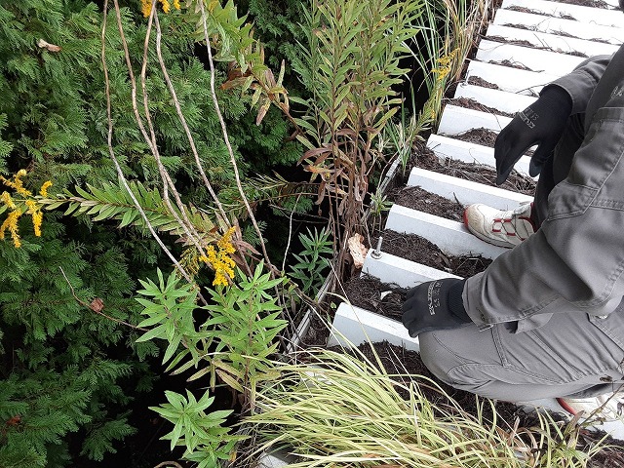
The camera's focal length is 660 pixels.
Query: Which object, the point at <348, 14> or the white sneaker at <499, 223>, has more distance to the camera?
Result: the white sneaker at <499, 223>
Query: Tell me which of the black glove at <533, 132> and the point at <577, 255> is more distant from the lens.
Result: the black glove at <533, 132>
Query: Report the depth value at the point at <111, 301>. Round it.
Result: about 1.2 m
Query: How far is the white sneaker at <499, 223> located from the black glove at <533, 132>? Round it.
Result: about 0.2 m
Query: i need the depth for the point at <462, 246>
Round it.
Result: about 1.4 m
